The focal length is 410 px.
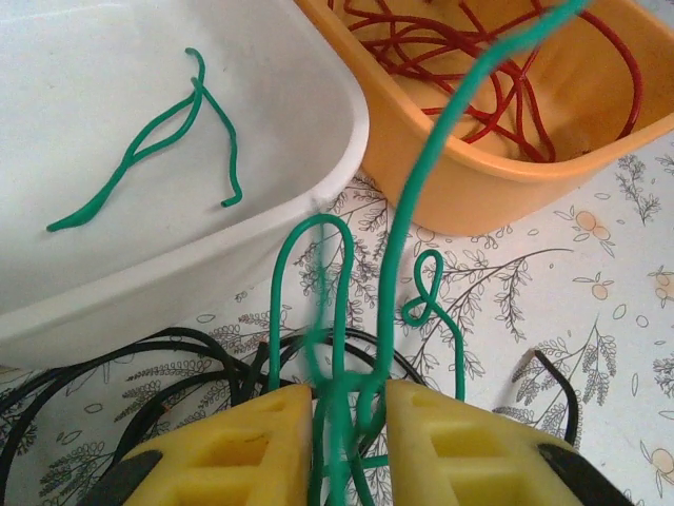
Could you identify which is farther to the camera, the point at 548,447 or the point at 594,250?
the point at 594,250

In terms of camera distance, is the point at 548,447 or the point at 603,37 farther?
the point at 603,37

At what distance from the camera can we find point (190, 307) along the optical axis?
0.142 m

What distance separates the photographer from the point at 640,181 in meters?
0.241

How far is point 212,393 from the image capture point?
14.9cm

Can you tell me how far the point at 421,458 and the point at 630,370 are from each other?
0.167 meters

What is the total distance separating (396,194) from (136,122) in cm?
13.2

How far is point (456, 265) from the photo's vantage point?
19.2 centimetres

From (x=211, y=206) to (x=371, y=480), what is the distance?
129mm

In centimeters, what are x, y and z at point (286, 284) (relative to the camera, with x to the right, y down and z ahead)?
(-2.3, 1.3, 17.5)

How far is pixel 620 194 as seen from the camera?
0.233 metres

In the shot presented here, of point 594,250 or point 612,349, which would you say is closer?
point 612,349

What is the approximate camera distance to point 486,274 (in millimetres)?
192

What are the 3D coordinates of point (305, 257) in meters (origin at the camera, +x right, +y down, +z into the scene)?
(-0.015, 0.002, 0.182)

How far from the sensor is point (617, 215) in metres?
0.224

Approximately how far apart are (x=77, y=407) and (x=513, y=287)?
18.3cm

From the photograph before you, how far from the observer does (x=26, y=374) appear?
142 mm

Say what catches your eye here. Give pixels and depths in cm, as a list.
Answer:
- table [611, 348]: 18.4 cm
- orange tub [506, 190]: 14.9 cm
- white tub [211, 274]: 12.2 cm
